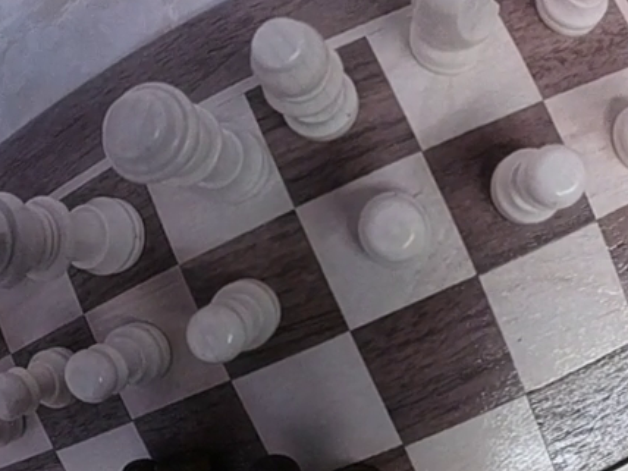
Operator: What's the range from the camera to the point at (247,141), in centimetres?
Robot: I'd estimate 10.7 cm.
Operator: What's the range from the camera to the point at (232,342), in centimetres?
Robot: I'd estimate 9.1 cm.
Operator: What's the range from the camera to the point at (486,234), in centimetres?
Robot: I'd estimate 10.9 cm.
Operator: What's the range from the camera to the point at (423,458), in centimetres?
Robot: I'd estimate 11.0 cm.
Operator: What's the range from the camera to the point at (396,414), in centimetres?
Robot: I'd estimate 11.1 cm.
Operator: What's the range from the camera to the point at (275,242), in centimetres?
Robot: I'd estimate 11.6 cm.
